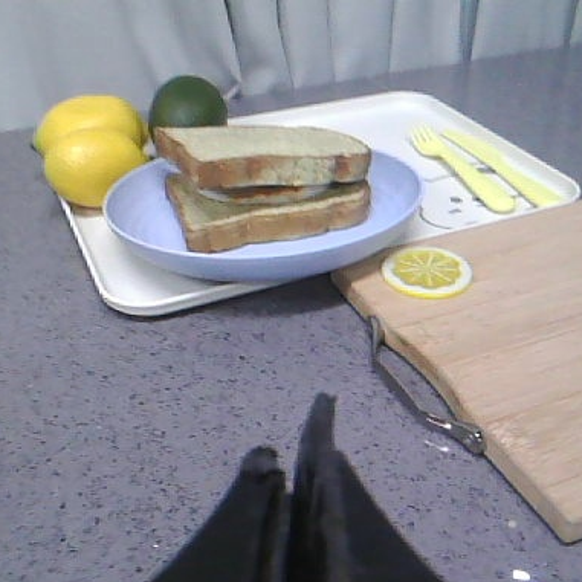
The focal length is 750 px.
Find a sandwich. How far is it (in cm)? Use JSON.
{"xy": [249, 184], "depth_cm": 48.7}
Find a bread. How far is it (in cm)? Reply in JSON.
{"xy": [216, 225], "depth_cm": 49.4}
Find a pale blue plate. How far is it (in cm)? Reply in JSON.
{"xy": [141, 217], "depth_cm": 55.7}
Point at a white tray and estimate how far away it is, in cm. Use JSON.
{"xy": [135, 286], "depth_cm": 49.9}
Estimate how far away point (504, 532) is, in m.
0.338
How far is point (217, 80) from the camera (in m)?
0.785
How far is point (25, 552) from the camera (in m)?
0.334
